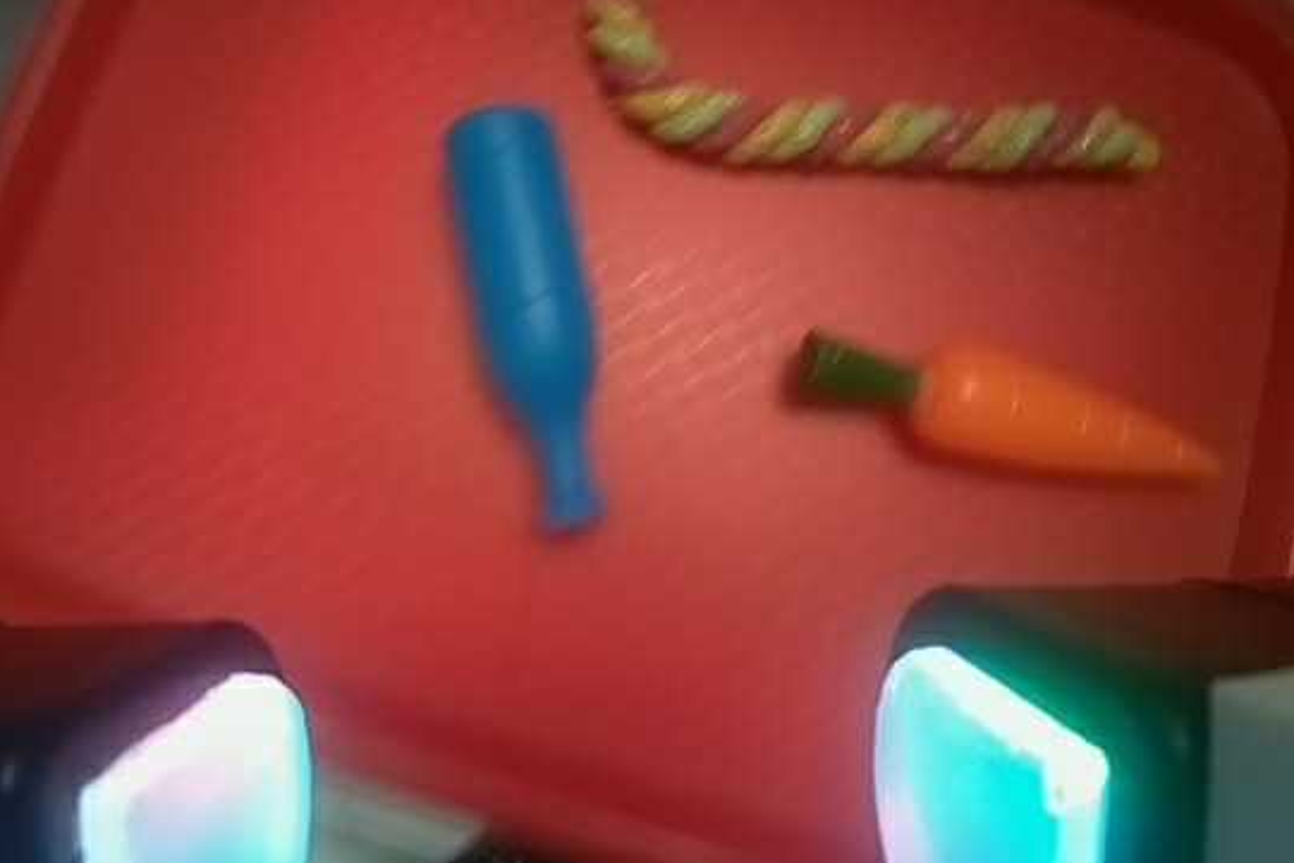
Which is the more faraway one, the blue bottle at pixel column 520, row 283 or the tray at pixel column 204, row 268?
the tray
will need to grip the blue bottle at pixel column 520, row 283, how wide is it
1.2 inches
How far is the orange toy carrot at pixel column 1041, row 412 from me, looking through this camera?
8.2 inches
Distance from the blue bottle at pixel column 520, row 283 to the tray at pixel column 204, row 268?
4.1 inches
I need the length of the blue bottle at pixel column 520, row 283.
4.3 inches
